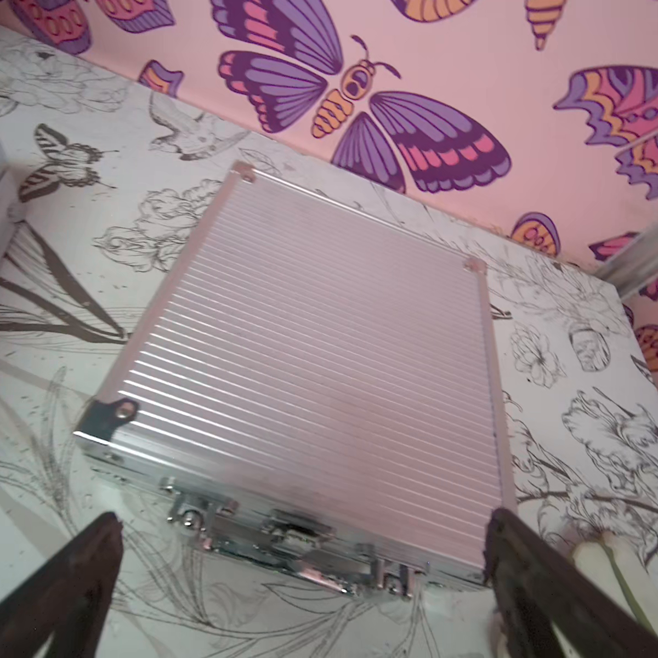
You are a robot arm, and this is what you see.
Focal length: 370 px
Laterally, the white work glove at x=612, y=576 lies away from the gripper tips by 19.2 centimetres to the right.
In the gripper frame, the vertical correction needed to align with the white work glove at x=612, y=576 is 14.7 centimetres down.
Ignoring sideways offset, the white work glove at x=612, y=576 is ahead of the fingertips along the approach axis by 8.0 centimetres.
